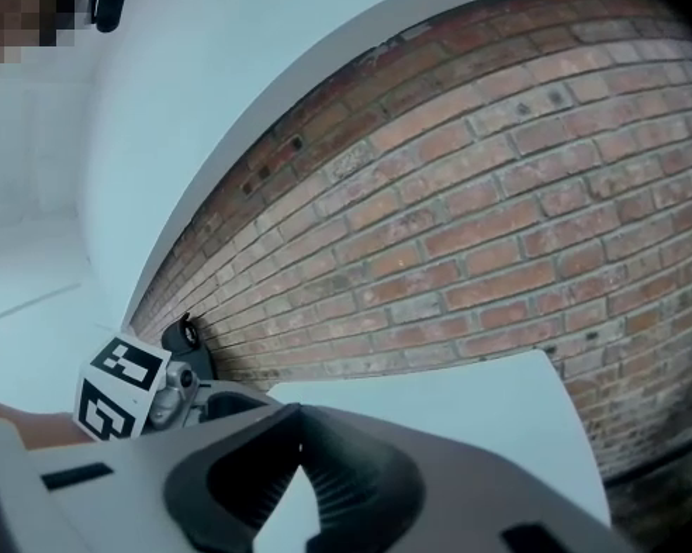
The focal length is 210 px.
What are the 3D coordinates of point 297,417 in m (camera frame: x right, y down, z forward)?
(-0.023, 0.070, 0.090)

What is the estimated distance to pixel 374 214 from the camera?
44.2 centimetres

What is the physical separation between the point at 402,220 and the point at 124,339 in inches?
18.25

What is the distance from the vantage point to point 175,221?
54.2 centimetres

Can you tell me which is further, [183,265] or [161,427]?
[183,265]

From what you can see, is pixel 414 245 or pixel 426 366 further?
pixel 426 366

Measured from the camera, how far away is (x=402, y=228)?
42.9 centimetres

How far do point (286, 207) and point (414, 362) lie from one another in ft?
1.612

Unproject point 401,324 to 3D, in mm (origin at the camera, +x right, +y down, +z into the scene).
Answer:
(128, 106, 474)

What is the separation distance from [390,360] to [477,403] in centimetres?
22.7

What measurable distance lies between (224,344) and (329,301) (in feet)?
1.863

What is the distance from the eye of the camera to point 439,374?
0.439m

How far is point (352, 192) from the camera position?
447 millimetres

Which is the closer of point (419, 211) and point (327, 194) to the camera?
point (419, 211)

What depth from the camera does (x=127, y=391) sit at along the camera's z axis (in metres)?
0.089

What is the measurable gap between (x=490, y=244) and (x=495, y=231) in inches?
1.00

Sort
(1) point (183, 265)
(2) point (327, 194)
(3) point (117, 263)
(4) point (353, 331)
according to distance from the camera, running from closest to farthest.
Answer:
(2) point (327, 194)
(4) point (353, 331)
(1) point (183, 265)
(3) point (117, 263)

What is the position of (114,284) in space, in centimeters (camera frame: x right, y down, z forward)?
(-153.6, 0.5, 93.6)

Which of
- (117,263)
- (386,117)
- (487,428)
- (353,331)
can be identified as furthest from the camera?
(117,263)

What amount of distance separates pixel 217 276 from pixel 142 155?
1.697 feet

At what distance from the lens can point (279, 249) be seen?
21.68 inches

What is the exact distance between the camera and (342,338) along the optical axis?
0.542m

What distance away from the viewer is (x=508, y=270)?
0.368m
